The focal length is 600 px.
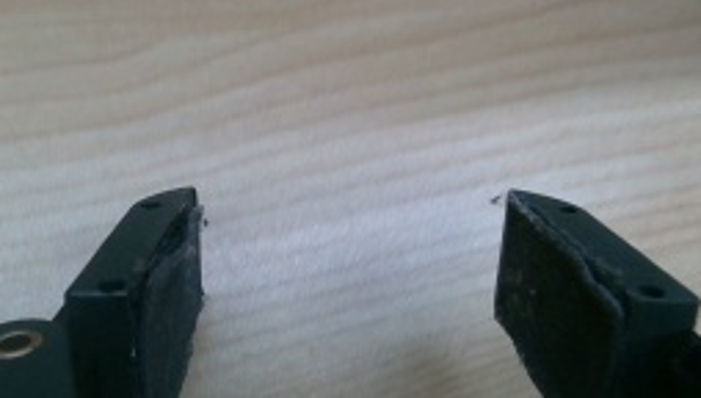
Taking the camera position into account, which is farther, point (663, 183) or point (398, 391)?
point (663, 183)

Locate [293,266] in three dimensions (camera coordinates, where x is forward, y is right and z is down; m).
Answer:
(0.121, -0.012, 0.014)

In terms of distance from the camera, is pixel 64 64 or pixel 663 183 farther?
pixel 663 183

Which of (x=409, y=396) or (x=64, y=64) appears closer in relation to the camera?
(x=409, y=396)

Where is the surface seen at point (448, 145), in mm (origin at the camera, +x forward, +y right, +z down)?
(146, 23, -13)

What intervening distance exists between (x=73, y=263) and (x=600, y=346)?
9.1 cm

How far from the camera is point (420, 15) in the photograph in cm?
16.8

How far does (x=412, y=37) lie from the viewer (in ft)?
0.53

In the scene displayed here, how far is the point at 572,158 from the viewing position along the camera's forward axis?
152 millimetres

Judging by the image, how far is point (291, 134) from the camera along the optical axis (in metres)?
0.14

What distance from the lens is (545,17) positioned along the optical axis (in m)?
0.18

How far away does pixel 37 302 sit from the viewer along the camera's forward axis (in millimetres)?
106

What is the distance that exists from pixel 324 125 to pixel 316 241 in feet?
0.10

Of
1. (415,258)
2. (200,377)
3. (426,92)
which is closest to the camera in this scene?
(200,377)

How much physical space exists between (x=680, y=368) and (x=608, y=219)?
0.08 m

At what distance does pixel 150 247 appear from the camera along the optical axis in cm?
7.5

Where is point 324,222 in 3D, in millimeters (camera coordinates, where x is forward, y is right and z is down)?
(128, -6, 5)

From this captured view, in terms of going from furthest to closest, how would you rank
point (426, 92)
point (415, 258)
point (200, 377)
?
point (426, 92) → point (415, 258) → point (200, 377)

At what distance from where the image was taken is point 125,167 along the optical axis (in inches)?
4.89

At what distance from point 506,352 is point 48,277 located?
0.297 feet

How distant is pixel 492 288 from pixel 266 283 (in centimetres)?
4.8

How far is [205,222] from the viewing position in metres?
0.12

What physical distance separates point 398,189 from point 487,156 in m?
0.03
